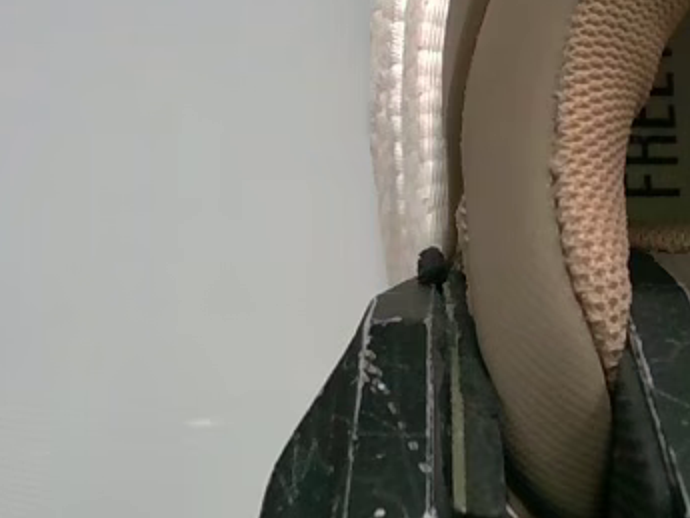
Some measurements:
[request] what is distance of pixel 623,281 to the camera
A rough figure will do. Reply in plain English.
[reply] Maybe 7 cm.
[request] How far off is pixel 519,97 from whoever took this picture? A rough figure will do. Reply in plain English.
[reply] Maybe 7 cm.
[request] How much distance separates the camera from pixel 533,507? A rough figure will do. Reply in plain English.
[reply] Depth: 7 cm.
[request] Need to know if pixel 435,25 is further from the camera than pixel 537,71.
[reply] yes
[request] What is the distance between the camera and pixel 675,183? A rough figure will do. Reply in plain English.
[reply] Pixel 675,183 sits about 10 cm away.
[request] Can you tell how far pixel 621,57 is from the camera? A rough figure will do. Reply in plain English.
[reply] The camera is 7 cm from pixel 621,57.
